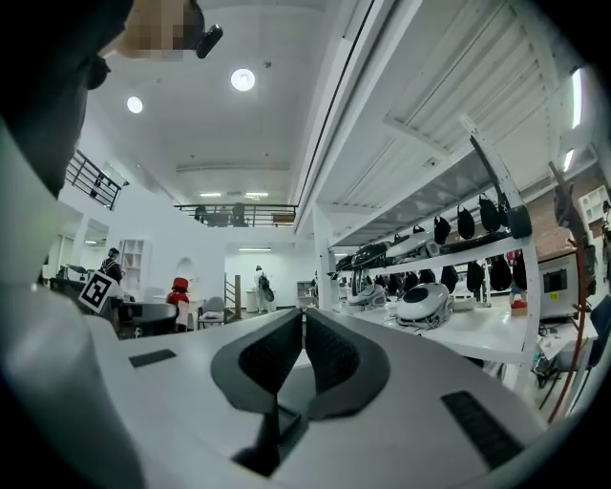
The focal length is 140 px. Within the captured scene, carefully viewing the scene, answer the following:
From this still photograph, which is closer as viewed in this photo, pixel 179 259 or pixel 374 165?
pixel 374 165

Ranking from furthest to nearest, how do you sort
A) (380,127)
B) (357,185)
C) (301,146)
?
(301,146)
(357,185)
(380,127)

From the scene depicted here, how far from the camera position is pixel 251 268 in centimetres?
540.7

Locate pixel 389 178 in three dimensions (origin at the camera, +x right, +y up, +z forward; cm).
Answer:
(138.6, 105.1, 210.6)

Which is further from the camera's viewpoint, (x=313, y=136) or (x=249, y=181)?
(x=249, y=181)

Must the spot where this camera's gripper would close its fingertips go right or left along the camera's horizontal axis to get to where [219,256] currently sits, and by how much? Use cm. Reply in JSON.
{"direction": "left", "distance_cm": 187.2}

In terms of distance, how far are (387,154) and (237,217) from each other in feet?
16.294

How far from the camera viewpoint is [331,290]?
1.978 meters

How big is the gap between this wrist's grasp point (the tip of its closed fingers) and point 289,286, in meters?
5.866

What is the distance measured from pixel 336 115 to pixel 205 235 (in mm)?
3268

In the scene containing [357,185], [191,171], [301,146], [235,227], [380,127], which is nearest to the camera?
[380,127]

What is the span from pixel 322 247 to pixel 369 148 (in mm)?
1513

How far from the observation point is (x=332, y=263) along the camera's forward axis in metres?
2.088

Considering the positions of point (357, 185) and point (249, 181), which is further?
point (249, 181)

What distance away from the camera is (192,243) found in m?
2.699

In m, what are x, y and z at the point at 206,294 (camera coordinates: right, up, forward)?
(-2.032, -1.099, 2.509)

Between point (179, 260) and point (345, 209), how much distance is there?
379.8 cm

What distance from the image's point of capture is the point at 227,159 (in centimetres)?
512.5

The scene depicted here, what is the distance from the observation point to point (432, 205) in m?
0.893

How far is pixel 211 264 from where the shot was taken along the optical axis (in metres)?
2.725

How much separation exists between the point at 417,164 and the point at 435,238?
4.851 feet

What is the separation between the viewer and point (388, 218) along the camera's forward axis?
109.2 centimetres

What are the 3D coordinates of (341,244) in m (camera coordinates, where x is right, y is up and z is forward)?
(0.490, -0.056, 1.971)

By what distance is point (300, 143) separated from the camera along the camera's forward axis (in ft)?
13.490

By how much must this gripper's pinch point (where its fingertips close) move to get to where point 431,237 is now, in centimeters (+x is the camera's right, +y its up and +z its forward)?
(99.3, 8.2, 82.2)

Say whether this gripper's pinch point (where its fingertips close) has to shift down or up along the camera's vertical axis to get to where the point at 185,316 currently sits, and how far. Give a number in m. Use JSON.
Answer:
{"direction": "down", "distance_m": 0.076}

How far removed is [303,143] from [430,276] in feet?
15.080
